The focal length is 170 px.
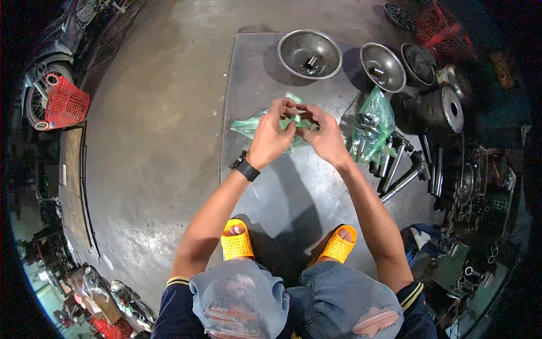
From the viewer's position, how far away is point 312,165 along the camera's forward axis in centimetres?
51.2

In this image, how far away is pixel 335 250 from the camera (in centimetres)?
47.4

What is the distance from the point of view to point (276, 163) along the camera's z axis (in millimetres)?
505

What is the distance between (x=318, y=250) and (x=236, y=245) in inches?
10.41

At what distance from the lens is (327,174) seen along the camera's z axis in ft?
1.685

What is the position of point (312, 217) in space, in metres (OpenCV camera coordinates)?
(0.116, 0.143, 0.512)

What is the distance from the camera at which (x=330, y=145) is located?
301 millimetres

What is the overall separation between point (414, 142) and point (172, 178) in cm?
94.4

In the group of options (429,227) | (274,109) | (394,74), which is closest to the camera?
(274,109)

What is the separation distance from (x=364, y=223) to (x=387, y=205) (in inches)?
11.53

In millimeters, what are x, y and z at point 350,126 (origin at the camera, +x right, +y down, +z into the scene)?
(240, -139, 498)

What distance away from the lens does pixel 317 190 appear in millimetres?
510

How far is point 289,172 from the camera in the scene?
1.657 ft

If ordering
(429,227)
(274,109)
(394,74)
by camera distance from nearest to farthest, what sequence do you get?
(274,109), (394,74), (429,227)

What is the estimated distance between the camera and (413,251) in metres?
0.498

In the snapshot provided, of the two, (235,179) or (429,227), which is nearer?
(235,179)

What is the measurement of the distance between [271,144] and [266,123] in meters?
0.037

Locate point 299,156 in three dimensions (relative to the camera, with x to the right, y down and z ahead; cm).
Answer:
(7.5, -4.1, 50.6)

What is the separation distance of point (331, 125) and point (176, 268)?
389mm

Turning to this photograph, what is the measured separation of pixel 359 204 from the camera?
0.305 meters

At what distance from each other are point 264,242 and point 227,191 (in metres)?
0.302

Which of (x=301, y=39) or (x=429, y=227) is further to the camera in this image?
(x=429, y=227)

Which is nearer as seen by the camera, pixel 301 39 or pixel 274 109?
pixel 274 109
